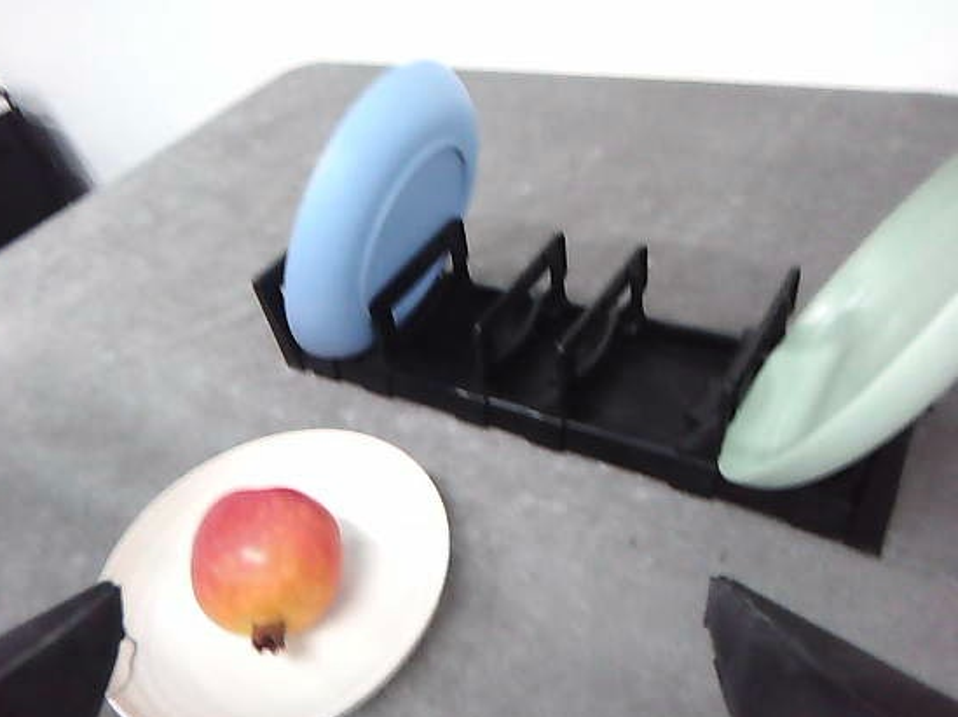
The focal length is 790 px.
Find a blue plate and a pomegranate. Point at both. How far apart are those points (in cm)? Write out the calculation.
Blue plate: at (396, 164), depth ≈ 44.8 cm
Pomegranate: at (266, 557), depth ≈ 37.9 cm
Offset in the image plane ≈ 21.9 cm
Depth offset = 44.8 - 37.9 = 6.9 cm
Straight-line distance = sqrt(offset in the image plane^2 + depth offset^2) = sqrt(21.9^2 + 6.9^2) = 23.0 cm
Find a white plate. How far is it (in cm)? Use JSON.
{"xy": [192, 684], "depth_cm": 40.4}
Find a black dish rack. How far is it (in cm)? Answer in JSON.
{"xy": [606, 382], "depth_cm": 49.6}
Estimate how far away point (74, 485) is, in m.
0.553
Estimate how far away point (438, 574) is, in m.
0.405
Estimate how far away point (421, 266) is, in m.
0.530
